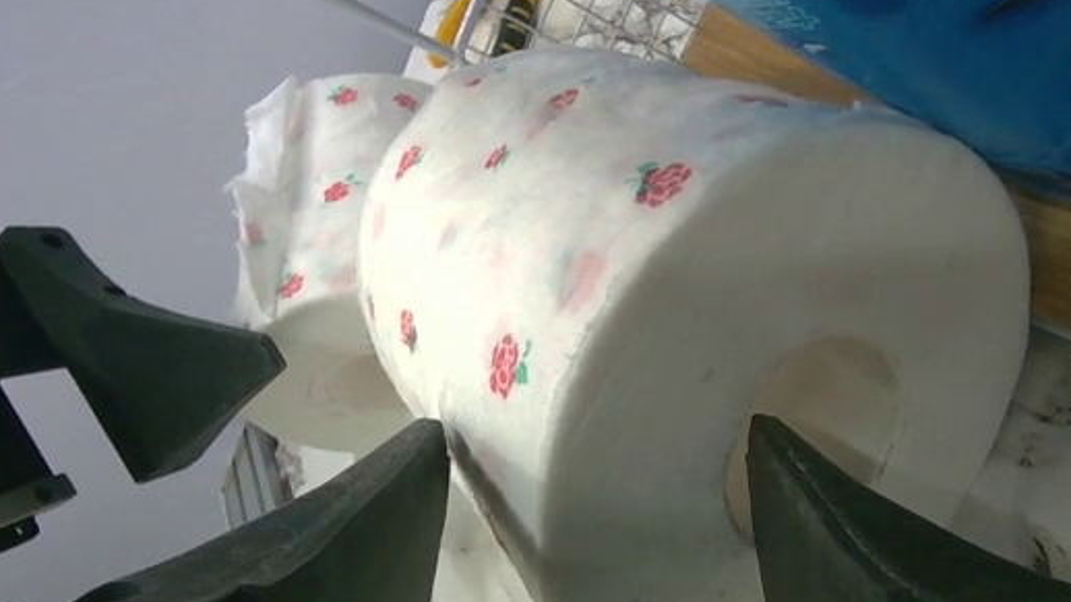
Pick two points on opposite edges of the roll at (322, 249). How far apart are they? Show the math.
True size ≈ 14.5 cm
Opposite edges: (311, 445), (332, 79)
Size in pixels = √((332 − 311)² + (445 − 79)²) = 367 px
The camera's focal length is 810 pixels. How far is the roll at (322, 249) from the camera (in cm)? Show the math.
Depth = focal length × true size / size in pixels = 810 × 14.5 / 367 = 32.0 cm
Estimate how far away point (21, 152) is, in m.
0.530
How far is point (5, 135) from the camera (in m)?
0.522
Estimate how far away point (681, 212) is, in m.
0.110
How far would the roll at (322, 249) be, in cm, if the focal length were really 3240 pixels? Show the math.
Depth = focal length × true size / size in pixels = 3240 × 14.5 / 367 = 128.0 cm
